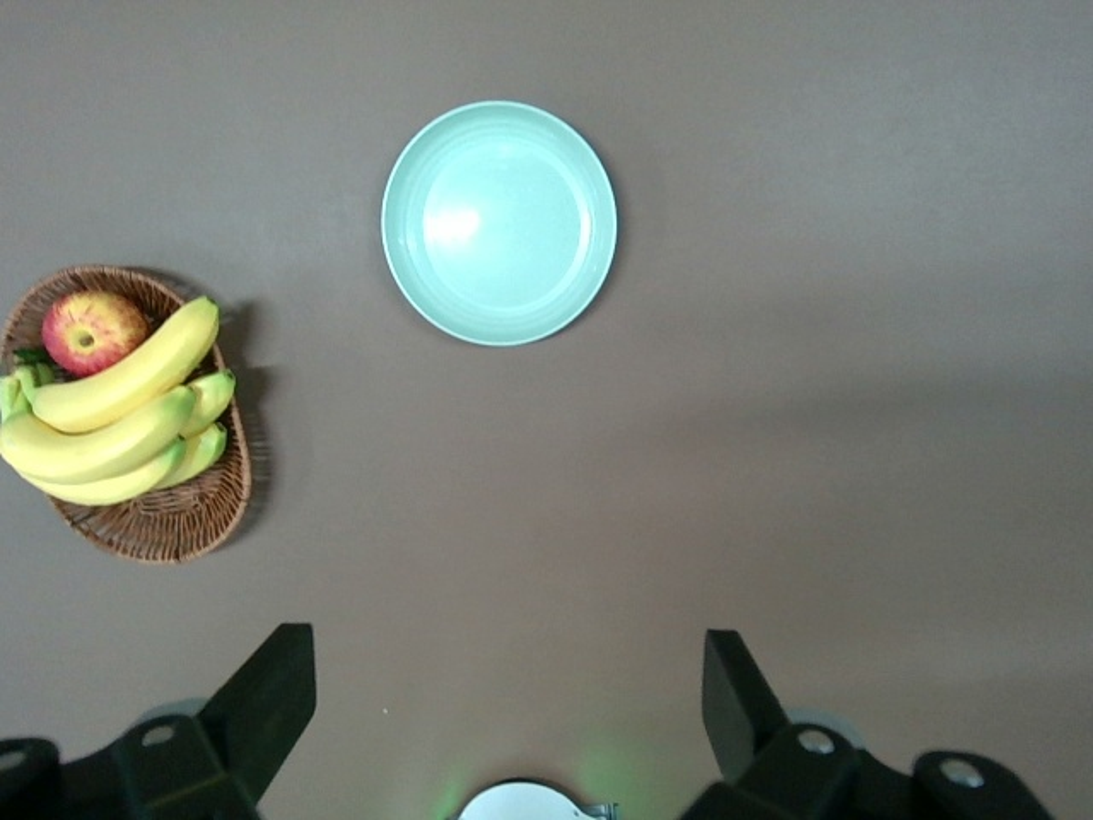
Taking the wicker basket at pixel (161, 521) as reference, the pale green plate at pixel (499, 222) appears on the right side in the photo.
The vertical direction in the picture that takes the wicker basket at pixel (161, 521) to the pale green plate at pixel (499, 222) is up.
